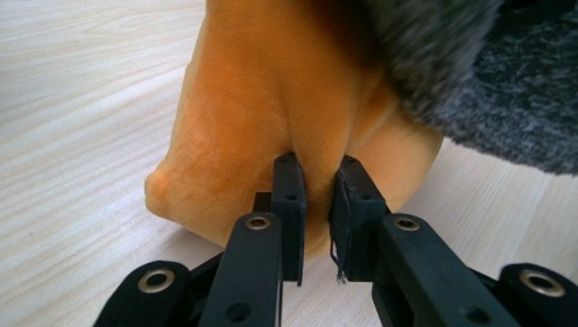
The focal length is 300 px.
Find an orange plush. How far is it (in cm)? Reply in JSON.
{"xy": [288, 90], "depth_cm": 10.9}
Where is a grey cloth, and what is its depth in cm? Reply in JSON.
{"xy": [488, 89], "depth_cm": 10.0}
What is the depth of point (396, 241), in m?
0.065
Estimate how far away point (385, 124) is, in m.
0.102
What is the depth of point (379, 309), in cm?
7.3
